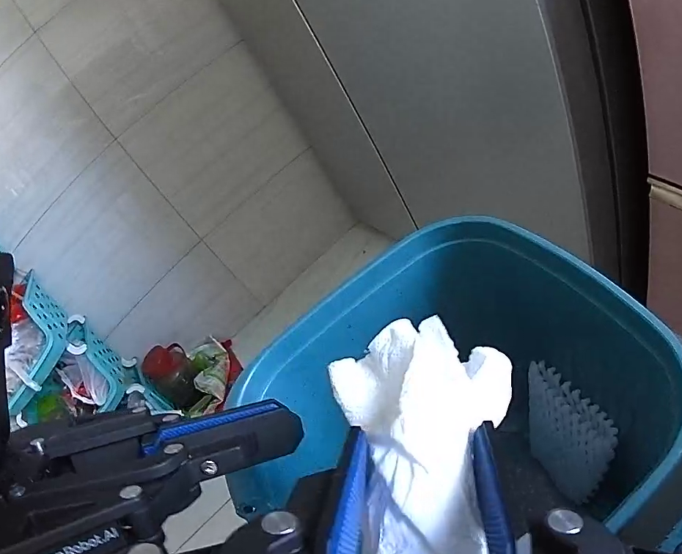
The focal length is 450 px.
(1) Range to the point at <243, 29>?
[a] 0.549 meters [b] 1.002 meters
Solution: [b] 1.002 meters
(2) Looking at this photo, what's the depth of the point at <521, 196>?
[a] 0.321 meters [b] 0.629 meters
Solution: [b] 0.629 meters
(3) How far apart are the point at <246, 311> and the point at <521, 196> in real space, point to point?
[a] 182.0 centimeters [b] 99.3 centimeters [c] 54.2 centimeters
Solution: [b] 99.3 centimeters
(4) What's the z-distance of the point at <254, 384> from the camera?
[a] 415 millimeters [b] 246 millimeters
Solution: [b] 246 millimeters
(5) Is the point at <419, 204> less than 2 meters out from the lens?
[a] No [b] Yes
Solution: [b] Yes
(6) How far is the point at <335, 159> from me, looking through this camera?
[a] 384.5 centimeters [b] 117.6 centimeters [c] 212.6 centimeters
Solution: [b] 117.6 centimeters
